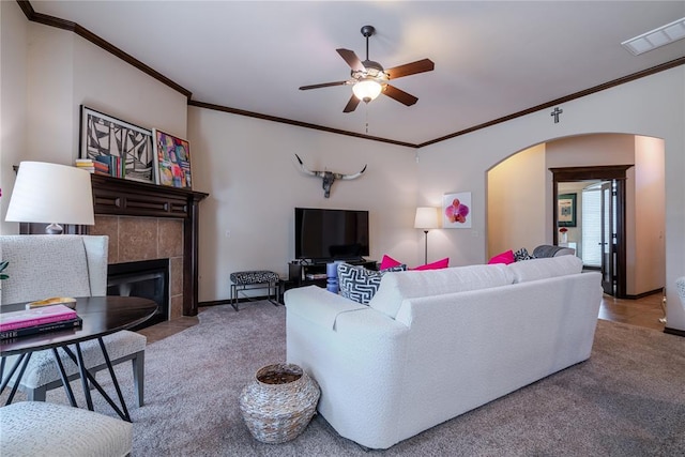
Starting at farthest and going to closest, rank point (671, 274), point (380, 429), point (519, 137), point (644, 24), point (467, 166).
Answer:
point (467, 166) > point (519, 137) > point (671, 274) > point (644, 24) > point (380, 429)

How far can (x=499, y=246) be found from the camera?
18.8ft

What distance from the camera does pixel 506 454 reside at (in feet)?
4.88

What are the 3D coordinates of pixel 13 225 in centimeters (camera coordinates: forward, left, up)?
(235, 250, 2)

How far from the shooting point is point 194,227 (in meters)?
3.88

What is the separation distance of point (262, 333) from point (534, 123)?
14.7ft

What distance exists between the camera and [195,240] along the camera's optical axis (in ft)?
12.7

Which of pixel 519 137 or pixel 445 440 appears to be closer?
pixel 445 440

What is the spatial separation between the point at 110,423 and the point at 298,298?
40.7 inches

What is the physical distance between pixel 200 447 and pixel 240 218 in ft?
11.0

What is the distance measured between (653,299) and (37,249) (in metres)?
7.46

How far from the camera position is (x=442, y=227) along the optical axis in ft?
18.9

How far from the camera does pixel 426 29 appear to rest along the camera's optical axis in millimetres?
2645

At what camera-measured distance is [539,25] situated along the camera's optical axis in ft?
8.52

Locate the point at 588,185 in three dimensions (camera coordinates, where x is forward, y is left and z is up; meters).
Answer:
(6.62, -5.25, 0.92)

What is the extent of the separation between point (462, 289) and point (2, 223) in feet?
10.7

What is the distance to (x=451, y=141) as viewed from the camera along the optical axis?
18.4 feet

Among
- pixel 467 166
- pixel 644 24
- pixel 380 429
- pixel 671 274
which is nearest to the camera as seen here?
pixel 380 429

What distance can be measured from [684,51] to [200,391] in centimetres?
510

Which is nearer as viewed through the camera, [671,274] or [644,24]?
[644,24]

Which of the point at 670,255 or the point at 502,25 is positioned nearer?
the point at 502,25

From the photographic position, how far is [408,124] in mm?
5051

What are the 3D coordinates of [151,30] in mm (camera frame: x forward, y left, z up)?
(2729, 1685, 1746)
